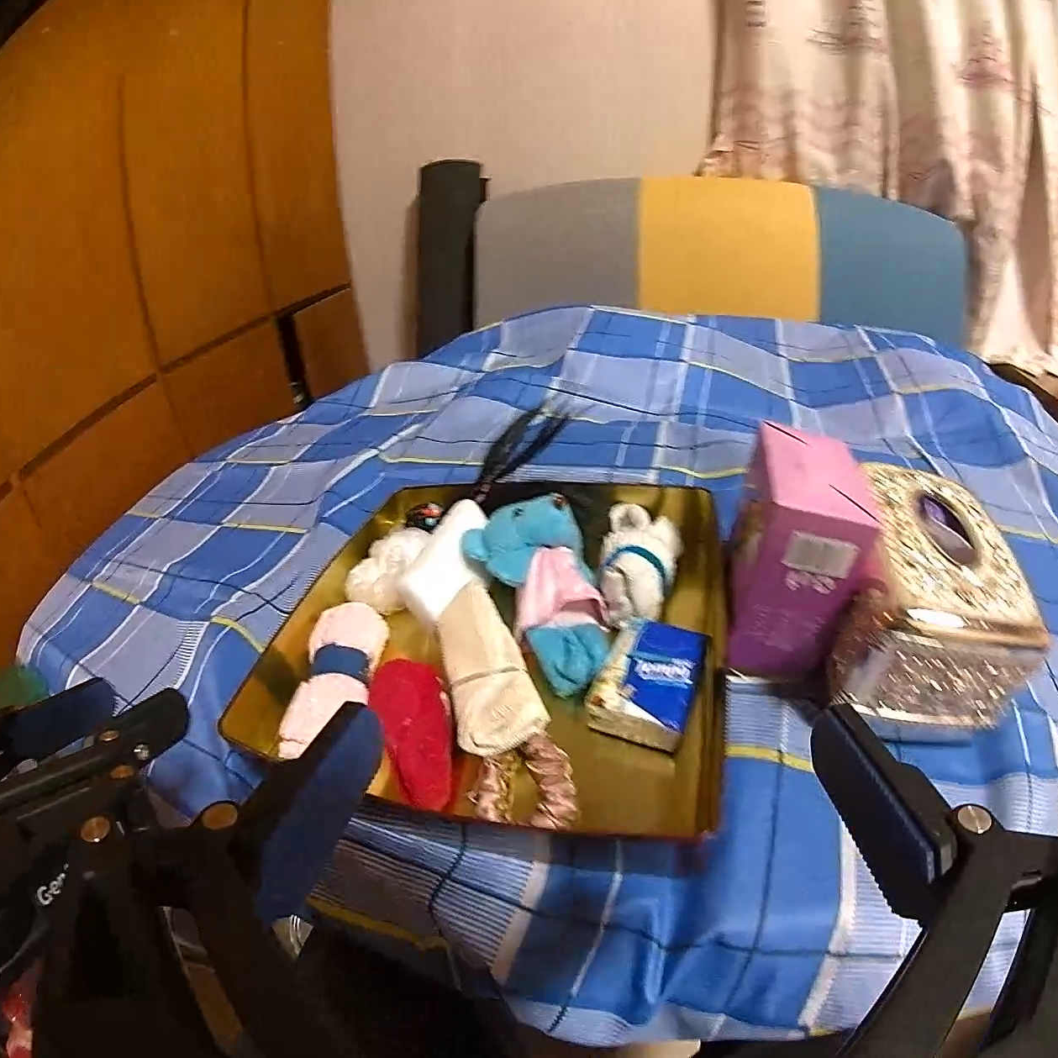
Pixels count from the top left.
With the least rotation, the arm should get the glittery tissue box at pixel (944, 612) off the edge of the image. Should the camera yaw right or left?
Left
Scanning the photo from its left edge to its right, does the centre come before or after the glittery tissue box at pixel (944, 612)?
Before
